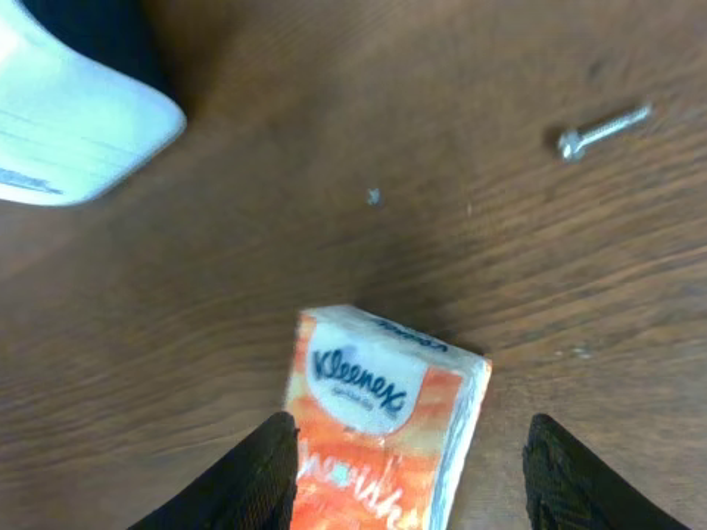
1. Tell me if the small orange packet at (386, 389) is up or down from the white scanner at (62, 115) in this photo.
Down.
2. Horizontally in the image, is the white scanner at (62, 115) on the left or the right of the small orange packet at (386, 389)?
Left.
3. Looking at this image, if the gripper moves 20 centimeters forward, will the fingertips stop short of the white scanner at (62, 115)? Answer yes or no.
No.
